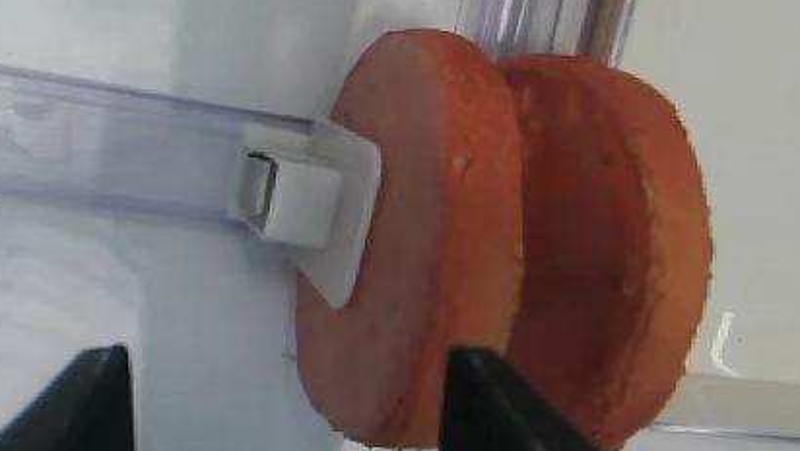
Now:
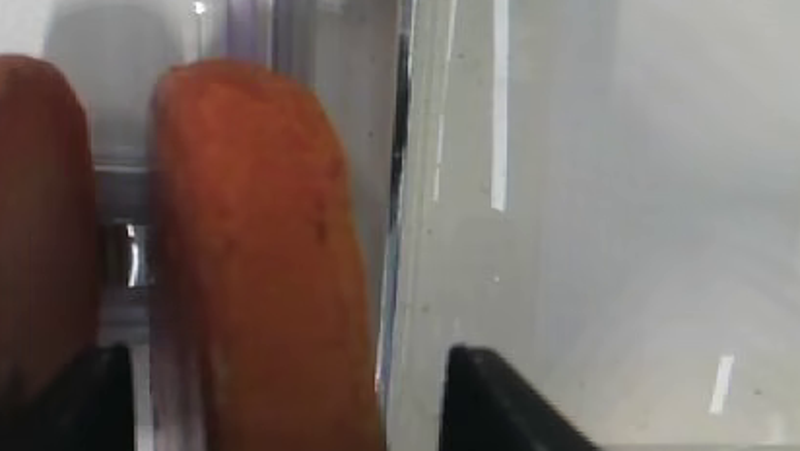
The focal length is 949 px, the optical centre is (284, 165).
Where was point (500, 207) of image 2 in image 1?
hidden
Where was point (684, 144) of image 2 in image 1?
[717, 164]
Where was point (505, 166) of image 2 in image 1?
hidden
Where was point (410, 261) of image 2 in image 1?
hidden
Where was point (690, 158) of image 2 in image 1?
[719, 173]
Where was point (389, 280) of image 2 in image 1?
hidden
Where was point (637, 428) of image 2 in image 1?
hidden
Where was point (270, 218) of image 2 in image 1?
[655, 125]
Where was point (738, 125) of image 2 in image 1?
[748, 156]
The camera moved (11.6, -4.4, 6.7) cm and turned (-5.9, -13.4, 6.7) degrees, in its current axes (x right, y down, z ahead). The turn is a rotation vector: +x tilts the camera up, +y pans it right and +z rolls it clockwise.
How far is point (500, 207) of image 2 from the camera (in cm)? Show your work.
Same point in image 1: hidden, so can't triangulate
Estimated depth ≈ 18.6 cm
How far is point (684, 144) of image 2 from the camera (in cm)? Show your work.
Same point in image 1: (717, 164)
Lens distortion: small
Corrected for the turn = (717, 164) rotated by (5.9, 13.4, -6.7) degrees = (1019, -15)
Shift in x = 1019 - 684 = 335 px
Pixels from centre = 1019 - 284 = 735 px
Depth = (focal length × move right - pixels from centre × move ahead) / shift = (949 × 11.6 - 735 × 6.7) / 335 = (11008.4 - 4924.5) / 335 = 6083.9 / 335 = 18.2 cm
